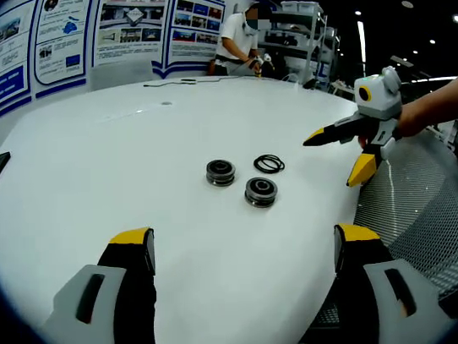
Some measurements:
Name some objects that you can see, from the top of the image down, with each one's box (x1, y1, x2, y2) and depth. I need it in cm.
1. white storage bin: [281, 1, 298, 12], 208.6 cm
2. white storage bin: [297, 2, 323, 14], 185.1 cm
3. metal storage shelf: [259, 8, 327, 84], 211.4 cm
4. metal bearing pulley: [206, 160, 235, 187], 24.3 cm
5. metal bearing pulley: [245, 177, 277, 208], 21.6 cm

